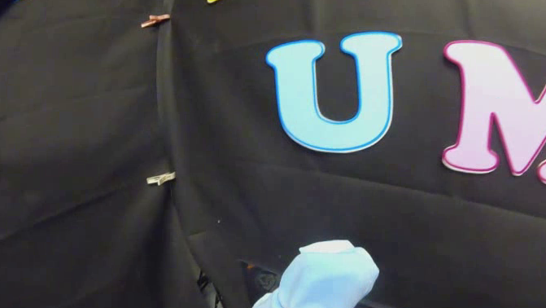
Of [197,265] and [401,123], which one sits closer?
[401,123]

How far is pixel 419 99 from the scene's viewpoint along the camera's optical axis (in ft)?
1.54

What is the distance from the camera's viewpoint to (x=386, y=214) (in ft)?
1.85

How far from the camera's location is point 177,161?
37.89 inches

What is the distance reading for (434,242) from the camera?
49.4 cm

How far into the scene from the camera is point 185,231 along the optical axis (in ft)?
3.34

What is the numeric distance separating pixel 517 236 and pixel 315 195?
1.692ft

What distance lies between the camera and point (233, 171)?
0.85 meters

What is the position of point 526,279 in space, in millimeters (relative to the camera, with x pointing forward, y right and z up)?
(333, 581, -296)

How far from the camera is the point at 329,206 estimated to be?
25.83 inches

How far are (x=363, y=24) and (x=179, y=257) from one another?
1.16m

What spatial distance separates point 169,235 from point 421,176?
0.96 metres

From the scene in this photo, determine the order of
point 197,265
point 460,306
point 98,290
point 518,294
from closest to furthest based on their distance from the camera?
point 518,294 → point 460,306 → point 98,290 → point 197,265

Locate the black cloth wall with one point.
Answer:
(54,172)

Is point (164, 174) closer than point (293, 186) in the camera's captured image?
No

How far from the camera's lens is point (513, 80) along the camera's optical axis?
33.0 cm

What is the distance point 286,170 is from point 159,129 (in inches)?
21.25

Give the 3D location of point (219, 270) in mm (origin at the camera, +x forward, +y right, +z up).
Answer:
(1036, -251, -563)
